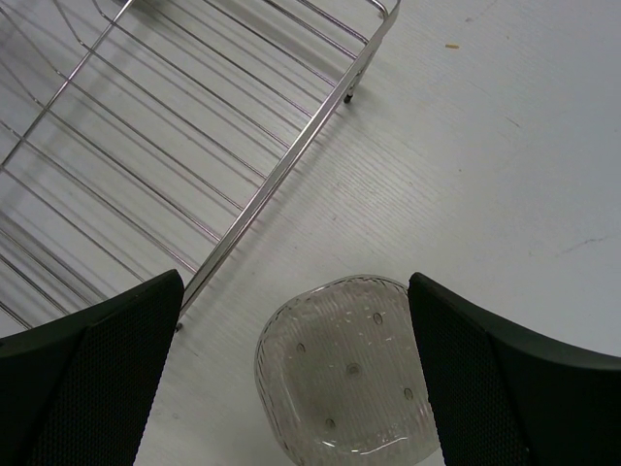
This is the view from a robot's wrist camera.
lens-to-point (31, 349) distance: 73mm
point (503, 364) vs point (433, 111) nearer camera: Point (503, 364)
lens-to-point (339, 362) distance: 302mm
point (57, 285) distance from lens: 324mm
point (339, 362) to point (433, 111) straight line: 221mm
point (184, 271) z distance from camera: 318mm
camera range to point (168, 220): 323mm
